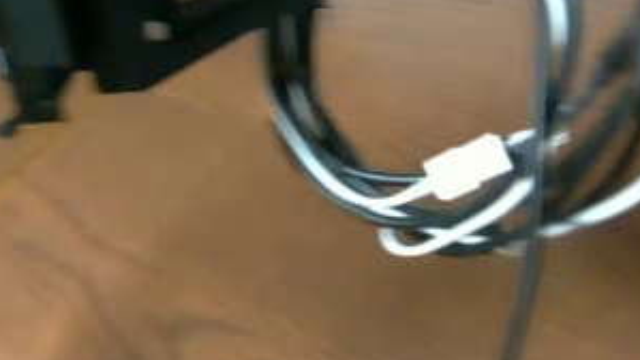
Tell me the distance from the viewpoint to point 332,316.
49.2 centimeters.
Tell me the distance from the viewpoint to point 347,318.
48.5 centimeters.
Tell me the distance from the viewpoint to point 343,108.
67.9 centimeters.
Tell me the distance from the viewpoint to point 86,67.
22.5 centimeters.
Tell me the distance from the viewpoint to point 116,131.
88.9 centimeters.
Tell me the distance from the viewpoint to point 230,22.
23.6 centimeters.
